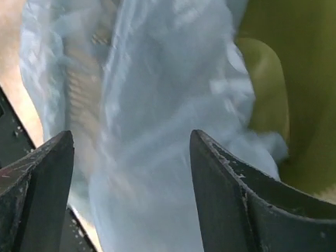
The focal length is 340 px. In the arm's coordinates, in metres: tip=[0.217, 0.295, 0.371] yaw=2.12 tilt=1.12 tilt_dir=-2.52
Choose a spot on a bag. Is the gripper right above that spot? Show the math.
Bag: at (152, 56)
Where the gripper would land: (150, 146)
Error right in the image: about 0.003 m
Error up in the image: about 0.059 m
Image right, in the arm's axes = (cos(yaw), sin(yaw)) = (cos(2.12), sin(2.12)) = (-0.522, 0.853)
Image up, in the arm's axes = (-sin(yaw), cos(yaw)) = (-0.853, -0.522)
Move = error right * image right + error up * image up = 0.003 * (-0.522, 0.853) + 0.059 * (-0.853, -0.522) = (-0.052, -0.028) m
New position = tip + move = (0.217, 0.295) + (-0.052, -0.028) = (0.165, 0.267) m
Distance to move = sqrt((-0.052)^2 + (-0.028)^2) = 0.059 m
Lined up (within 0.02 m)? 0.059 >= 0.02, so no
